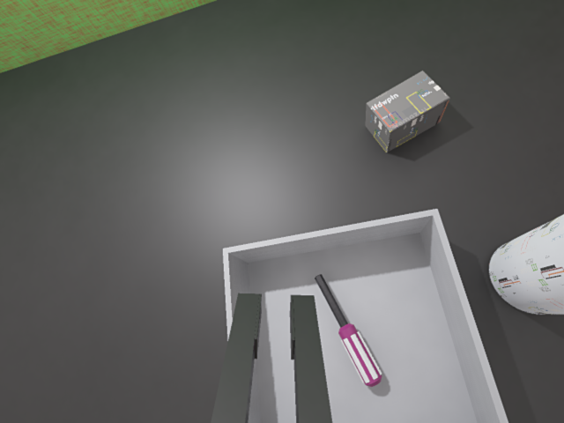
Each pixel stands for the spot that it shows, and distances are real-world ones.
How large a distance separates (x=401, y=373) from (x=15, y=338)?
0.452m

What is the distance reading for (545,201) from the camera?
0.293 metres

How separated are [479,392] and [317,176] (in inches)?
9.58

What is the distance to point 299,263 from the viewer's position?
324 mm

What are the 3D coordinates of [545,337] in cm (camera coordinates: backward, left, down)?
(-25.9, -22.5, 10.8)

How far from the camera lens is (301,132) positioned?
0.380 meters

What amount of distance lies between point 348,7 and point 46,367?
60.5 centimetres

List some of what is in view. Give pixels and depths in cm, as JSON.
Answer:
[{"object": "box", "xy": [405, 111], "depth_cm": 31.0}, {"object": "screwdriver", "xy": [352, 340], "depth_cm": 27.3}, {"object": "bin", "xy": [389, 312], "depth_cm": 28.9}]

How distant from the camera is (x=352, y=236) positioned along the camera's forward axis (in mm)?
288

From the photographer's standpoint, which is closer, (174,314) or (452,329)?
(452,329)

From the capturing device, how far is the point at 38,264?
40.7cm

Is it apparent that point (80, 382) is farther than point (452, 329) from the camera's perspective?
Yes

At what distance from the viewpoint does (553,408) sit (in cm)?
24.3

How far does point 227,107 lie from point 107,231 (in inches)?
9.14

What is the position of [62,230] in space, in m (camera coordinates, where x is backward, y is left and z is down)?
(-0.417, 0.302, 0.026)

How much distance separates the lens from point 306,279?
12.48 inches

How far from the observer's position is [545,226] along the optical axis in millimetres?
213

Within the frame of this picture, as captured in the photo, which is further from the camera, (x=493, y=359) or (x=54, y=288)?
(x=54, y=288)
